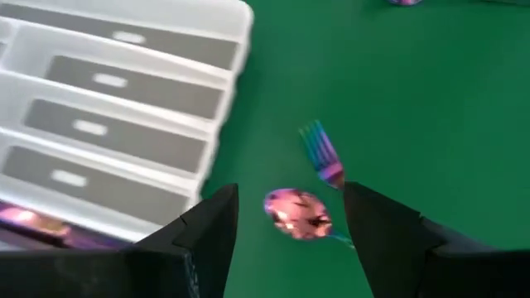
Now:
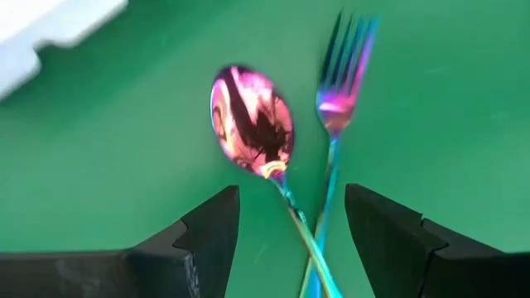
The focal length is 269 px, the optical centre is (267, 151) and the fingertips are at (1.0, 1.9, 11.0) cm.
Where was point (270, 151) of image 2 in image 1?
[317, 221]
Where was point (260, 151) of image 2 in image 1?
[313, 224]
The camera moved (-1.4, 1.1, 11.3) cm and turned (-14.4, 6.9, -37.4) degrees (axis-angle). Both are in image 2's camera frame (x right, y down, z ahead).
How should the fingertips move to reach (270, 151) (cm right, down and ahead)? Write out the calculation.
In image 1: (317, 221)
Lens distortion: small
Without the rotation = (317, 221) rotated by (14.4, -6.9, 37.4) degrees = (255, 161)
Disparity in x = 255 - 270 = -15 px
Pixels from centre = 255 - 267 = -12 px
Depth = (focal length × move right - pixels from centre × move ahead) / disparity = (269 × (-1.4) - (-12) × 11.3) / (-15) = (-376.6 - (-135.6)) / (-15) = -241 / (-15) = 16.1 cm
Right of the camera = (x - centre x) × depth / focal length = (270 - 267) × 16.1 / 269 = 0.2 cm
Down from the camera = (y - centre y) × depth / focal length = (151 - 151) × 16.1 / 269 = 0.0 cm
Offset = (right, down, depth) - fingertips = (0.2, 0.0, 16.1) - (1.0, 1.9, 11.0) = (-0.8, -1.9, 5.1) cm
If I closed now, would that point be between the fingertips? no
